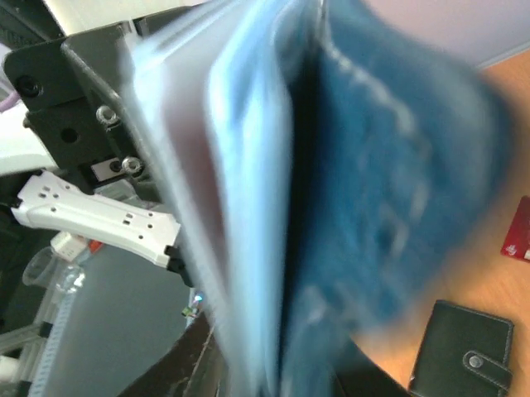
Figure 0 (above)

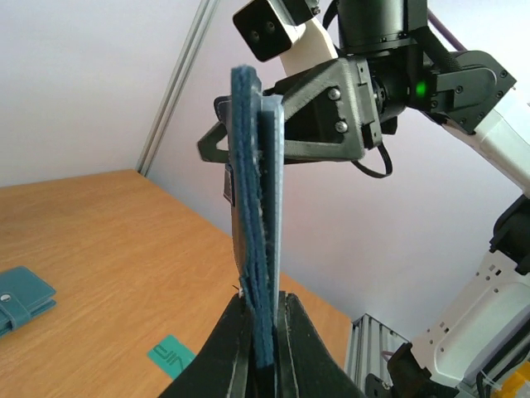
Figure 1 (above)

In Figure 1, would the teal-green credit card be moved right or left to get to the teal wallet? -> left
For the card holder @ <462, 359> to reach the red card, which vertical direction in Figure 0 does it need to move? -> up
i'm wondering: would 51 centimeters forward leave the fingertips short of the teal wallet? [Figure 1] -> nope
